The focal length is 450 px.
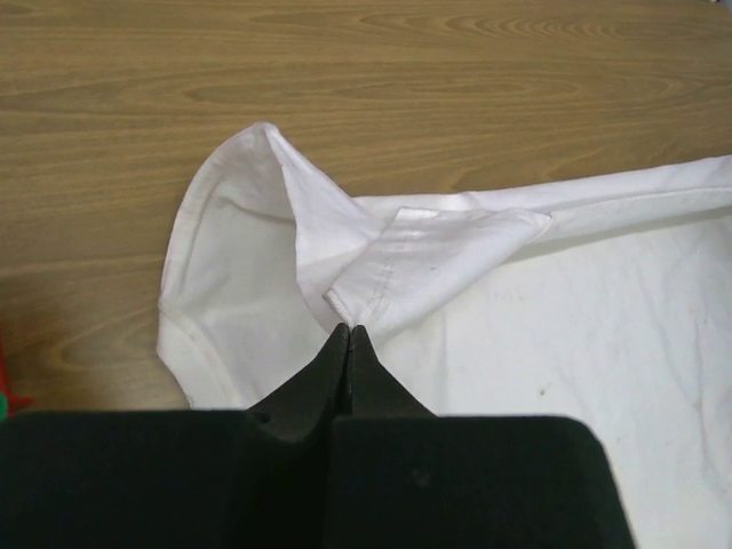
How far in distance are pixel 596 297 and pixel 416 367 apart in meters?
0.19

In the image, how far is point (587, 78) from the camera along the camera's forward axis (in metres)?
0.48

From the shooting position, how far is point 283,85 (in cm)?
35.1

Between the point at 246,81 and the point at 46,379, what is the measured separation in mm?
243

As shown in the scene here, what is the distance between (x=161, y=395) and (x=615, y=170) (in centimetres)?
45.6

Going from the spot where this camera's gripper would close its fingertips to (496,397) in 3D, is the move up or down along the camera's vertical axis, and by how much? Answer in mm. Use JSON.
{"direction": "down", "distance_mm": 69}

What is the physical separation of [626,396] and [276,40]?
1.355ft

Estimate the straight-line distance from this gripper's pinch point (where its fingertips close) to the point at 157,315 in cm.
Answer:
17.7

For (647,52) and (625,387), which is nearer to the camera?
(625,387)

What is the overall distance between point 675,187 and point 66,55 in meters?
0.55

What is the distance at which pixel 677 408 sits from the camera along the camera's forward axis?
0.39 m

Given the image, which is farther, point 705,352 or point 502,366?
point 705,352

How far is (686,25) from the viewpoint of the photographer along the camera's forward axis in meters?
0.58

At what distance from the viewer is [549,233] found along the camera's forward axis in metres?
0.39

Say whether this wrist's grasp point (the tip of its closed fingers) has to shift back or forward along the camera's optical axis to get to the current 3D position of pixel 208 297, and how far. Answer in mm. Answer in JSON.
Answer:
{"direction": "forward", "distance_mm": 135}

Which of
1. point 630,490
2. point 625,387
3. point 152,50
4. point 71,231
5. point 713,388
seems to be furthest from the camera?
point 713,388

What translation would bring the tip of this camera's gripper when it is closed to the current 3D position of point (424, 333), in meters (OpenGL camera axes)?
(0.047, -0.020, -0.179)

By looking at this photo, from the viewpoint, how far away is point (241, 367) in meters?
0.28

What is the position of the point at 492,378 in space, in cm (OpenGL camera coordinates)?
(9.3, -7.4, -33.7)

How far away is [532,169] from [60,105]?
0.38 metres

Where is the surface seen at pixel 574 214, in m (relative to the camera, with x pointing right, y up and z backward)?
(0.181, 0.058, -0.391)

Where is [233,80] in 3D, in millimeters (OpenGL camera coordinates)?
(-103, 151, -338)

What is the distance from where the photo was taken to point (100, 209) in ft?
0.92

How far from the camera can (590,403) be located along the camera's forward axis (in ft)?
1.18

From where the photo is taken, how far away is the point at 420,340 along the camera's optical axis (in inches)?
12.83

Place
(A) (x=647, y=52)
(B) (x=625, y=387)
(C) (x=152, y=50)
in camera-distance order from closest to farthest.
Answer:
(C) (x=152, y=50), (B) (x=625, y=387), (A) (x=647, y=52)

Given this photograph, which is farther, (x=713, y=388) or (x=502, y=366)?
(x=713, y=388)
